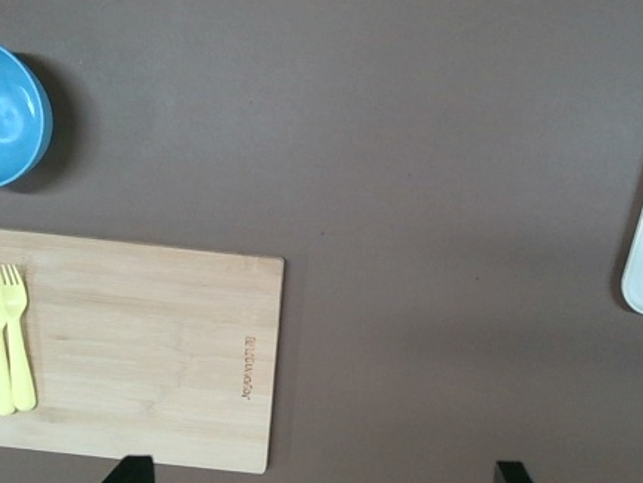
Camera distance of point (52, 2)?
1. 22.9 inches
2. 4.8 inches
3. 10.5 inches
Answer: 1
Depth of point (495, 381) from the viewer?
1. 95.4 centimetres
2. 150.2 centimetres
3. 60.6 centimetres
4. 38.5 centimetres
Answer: 3
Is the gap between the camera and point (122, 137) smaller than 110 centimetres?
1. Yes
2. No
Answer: 1
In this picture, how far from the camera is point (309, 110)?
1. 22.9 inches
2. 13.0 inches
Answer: 1
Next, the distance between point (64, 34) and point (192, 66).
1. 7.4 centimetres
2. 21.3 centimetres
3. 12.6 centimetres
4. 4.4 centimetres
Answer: 3
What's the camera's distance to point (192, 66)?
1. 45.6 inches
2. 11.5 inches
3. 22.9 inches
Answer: 3
